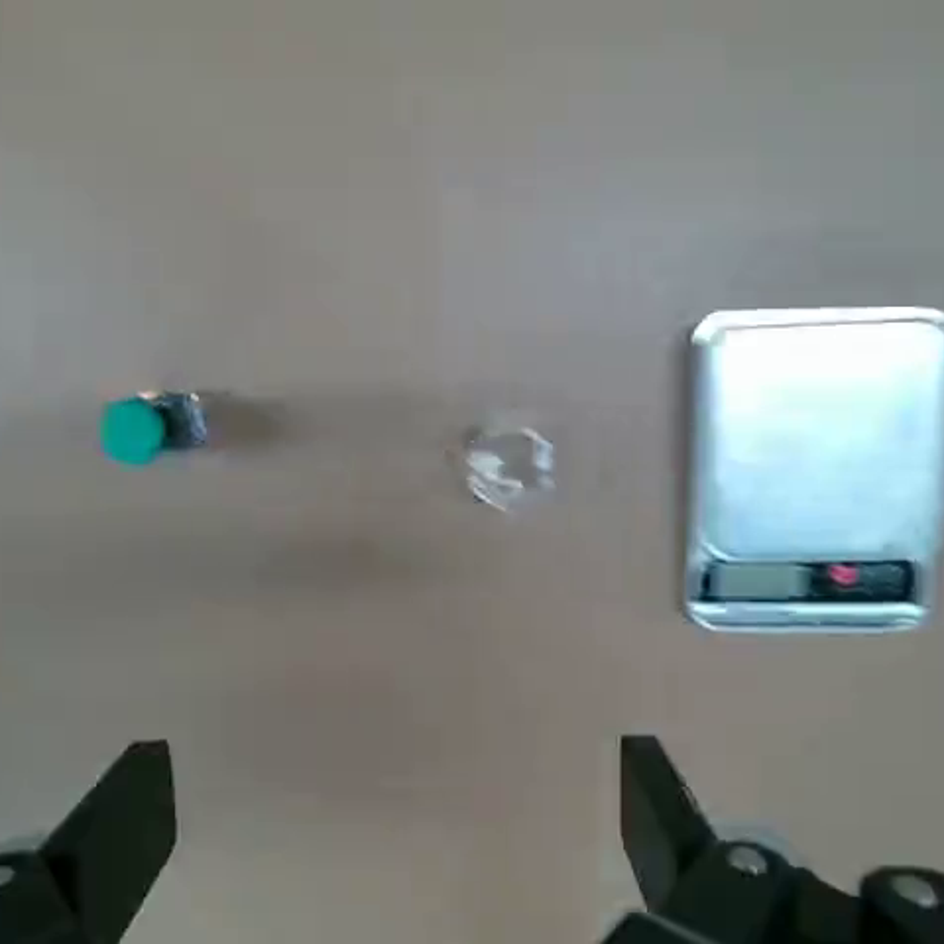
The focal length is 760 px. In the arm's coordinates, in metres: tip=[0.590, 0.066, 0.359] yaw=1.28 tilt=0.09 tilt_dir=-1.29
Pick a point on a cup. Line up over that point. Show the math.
Cup: pixel (506, 467)
Going straight down, the gripper lands at: (476, 469)
Error right in the picture ~ 0.019 m
Error up in the picture ~ 0.002 m
Picture right, in the arm's axes = (cos(yaw), sin(yaw)) = (cos(1.28), sin(1.28)) = (0.287, 0.958)
Picture up, in the arm's axes = (-sin(yaw), cos(yaw)) = (-0.958, 0.287)
Move = error right * picture right + error up * picture up = 0.019 * (0.287, 0.958) + 0.002 * (-0.958, 0.287) = (0.004, 0.019) m
Target = tip + move = (0.590, 0.066) + (0.004, 0.019) = (0.594, 0.085) m
Distance to move = sqrt(0.004**2 + 0.019**2) = 0.019 m
Lined up to begin with (within 0.02 m)? 0.019 < 0.02, so yes
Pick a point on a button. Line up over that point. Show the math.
Button: pixel (142, 431)
Going straight down, the gripper lands at: (476, 469)
Error right in the picture ~ -0.188 m
Error up in the picture ~ 0.033 m
Picture right, in the arm's axes = (cos(yaw), sin(yaw)) = (cos(1.28), sin(1.28)) = (0.287, 0.958)
Picture up, in the arm's axes = (-sin(yaw), cos(yaw)) = (-0.958, 0.287)
Move = error right * picture right + error up * picture up = -0.188 * (0.287, 0.958) + 0.033 * (-0.958, 0.287) = (-0.086, -0.171) m
Target = tip + move = (0.590, 0.066) + (-0.086, -0.171) = (0.504, -0.105) m
Distance to move = sqrt((-0.086)**2 + (-0.171)**2) = 0.191 m
Lined up to begin with (within 0.02 m)? 0.191 >= 0.02, so no
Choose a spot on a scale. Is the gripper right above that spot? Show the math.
Scale: pixel (821, 467)
Going straight down, the gripper lands at: (476, 469)
Error right in the picture ~ 0.210 m
Error up in the picture ~ 0.006 m
Picture right, in the arm's axes = (cos(yaw), sin(yaw)) = (cos(1.28), sin(1.28)) = (0.287, 0.958)
Picture up, in the arm's axes = (-sin(yaw), cos(yaw)) = (-0.958, 0.287)
Move = error right * picture right + error up * picture up = 0.210 * (0.287, 0.958) + 0.006 * (-0.958, 0.287) = (0.055, 0.203) m
Target = tip + move = (0.590, 0.066) + (0.055, 0.203) = (0.645, 0.269) m
Distance to move = sqrt(0.055**2 + 0.203**2) = 0.210 m
Lined up (within 0.02 m)? 0.210 >= 0.02, so no
